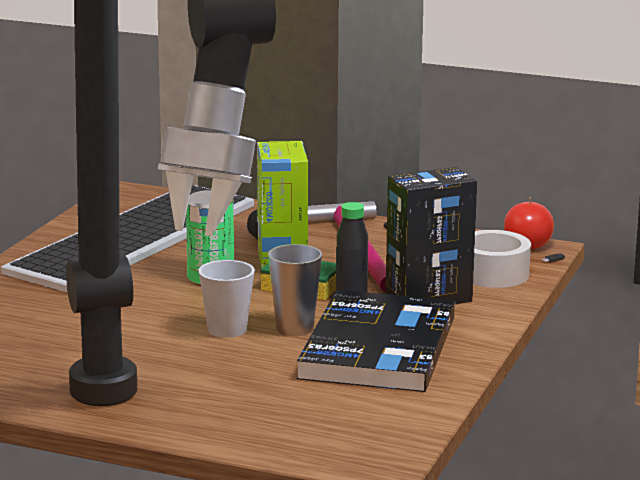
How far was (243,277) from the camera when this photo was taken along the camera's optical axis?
232.8 cm

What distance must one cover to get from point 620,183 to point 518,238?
3.374 m

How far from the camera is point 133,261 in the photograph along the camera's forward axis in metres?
2.594

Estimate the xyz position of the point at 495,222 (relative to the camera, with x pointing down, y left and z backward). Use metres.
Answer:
(-0.053, -0.535, -5.518)

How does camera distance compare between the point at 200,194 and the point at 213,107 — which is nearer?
the point at 213,107

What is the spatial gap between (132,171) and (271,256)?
364.5cm

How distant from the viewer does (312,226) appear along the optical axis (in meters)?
2.749

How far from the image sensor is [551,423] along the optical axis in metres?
4.244

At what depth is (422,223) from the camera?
2.402 metres

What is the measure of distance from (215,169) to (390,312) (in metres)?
0.762

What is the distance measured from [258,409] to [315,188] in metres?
1.691

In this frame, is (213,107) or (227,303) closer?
(213,107)

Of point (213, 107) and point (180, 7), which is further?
point (180, 7)

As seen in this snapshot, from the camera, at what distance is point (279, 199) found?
2.527m

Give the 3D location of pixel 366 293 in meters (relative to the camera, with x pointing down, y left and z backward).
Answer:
(0.072, -0.063, -2.435)

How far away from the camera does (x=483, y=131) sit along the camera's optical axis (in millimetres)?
6387

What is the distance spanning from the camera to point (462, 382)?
7.331 ft
